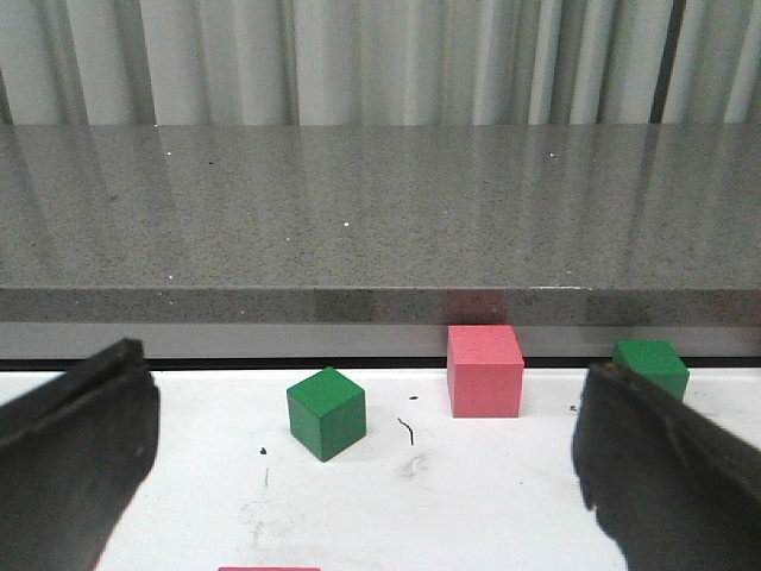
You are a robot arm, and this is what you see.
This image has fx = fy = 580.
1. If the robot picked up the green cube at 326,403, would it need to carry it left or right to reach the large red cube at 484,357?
Right.
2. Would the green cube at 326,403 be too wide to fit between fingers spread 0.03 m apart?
Yes.
